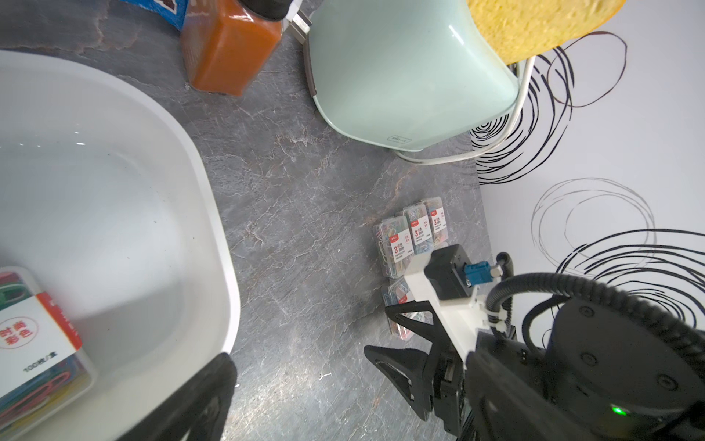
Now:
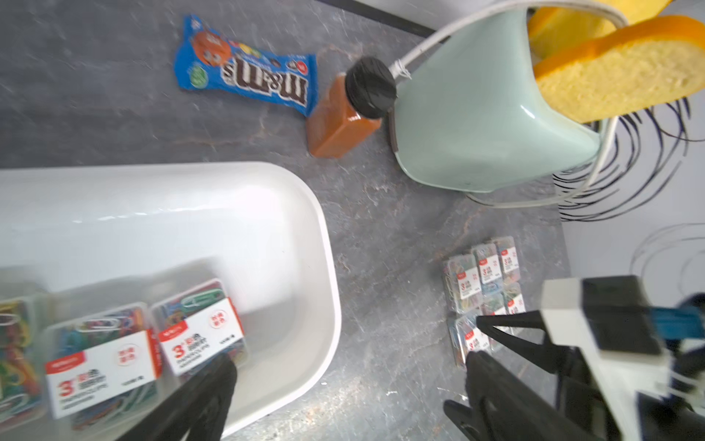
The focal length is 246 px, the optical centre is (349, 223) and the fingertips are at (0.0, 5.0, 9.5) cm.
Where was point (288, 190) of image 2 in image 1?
[139, 123]
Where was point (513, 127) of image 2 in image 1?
[439, 58]
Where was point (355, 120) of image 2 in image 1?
[241, 20]
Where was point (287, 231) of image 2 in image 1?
[158, 192]
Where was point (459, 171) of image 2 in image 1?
[386, 119]
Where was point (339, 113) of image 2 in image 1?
[216, 9]
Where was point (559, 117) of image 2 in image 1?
[487, 48]
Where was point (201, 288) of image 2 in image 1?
out of view
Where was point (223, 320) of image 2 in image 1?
[27, 332]
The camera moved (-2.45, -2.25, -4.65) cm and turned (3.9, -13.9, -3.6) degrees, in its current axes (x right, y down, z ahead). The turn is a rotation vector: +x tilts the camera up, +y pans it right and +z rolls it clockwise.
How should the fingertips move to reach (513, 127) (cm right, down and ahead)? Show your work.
In image 1: (439, 58)
Lens distortion: small
Corrected for the turn = (439, 58) rotated by (-3.9, 13.9, 3.6) degrees = (520, 70)
Shift in y = 70 − 127 = -57 px
Pixels from centre = 70 − 223 = -153 px
Depth = (focal length × move down − pixels from centre × move ahead) / shift = (246 × (-2.25) − (-153) × (-4.65)) / (-57) = (-553.5 − 711.45) / (-57) = -1264.95 / (-57) = 22.2 cm
Right of the camera ≈ 14.8 cm
Down from the camera ≈ -8.0 cm
Offset = (right, down, depth) − fingertips = (14.8, -8.0, 22.2) − (0.0, 5.0, 9.5) = (14.8, -13.0, 12.7) cm
Between the fingers? no
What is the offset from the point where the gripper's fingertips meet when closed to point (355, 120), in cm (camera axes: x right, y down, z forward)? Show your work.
In image 1: (241, 20)
Lens distortion: small
Corrected for the turn = (241, 20) rotated by (-3.9, 13.9, 3.6) degrees = (321, 54)
Shift in y = 54 − 120 = -66 px
Pixels from centre = 54 − 223 = -169 px
Depth = (focal length × move down − pixels from centre × move ahead) / shift = (246 × (-2.25) − (-169) × (-4.65)) / (-66) = (-553.5 − 785.85) / (-66) = -1339.35 / (-66) = 20.3 cm
Right of the camera ≈ 0.4 cm
Down from the camera ≈ -7.9 cm
Offset = (right, down, depth) − fingertips = (0.4, -7.9, 20.3) − (0.0, 5.0, 9.5) = (0.4, -12.9, 10.8) cm
Between the fingers? no
